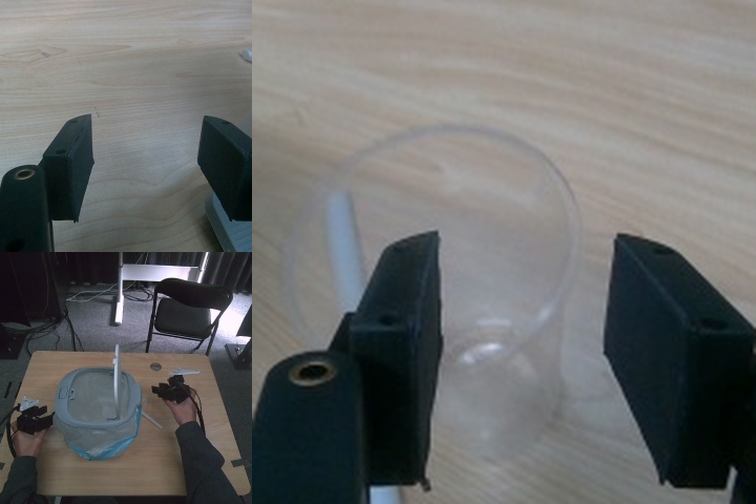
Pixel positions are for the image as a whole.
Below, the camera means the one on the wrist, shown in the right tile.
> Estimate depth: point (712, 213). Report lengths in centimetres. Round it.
23cm.
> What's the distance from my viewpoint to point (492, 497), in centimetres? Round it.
18cm.
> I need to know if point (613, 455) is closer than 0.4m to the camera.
Yes.
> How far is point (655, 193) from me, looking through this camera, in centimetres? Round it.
24cm.
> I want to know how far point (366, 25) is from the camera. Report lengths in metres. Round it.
0.35m.
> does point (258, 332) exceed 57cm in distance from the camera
No.
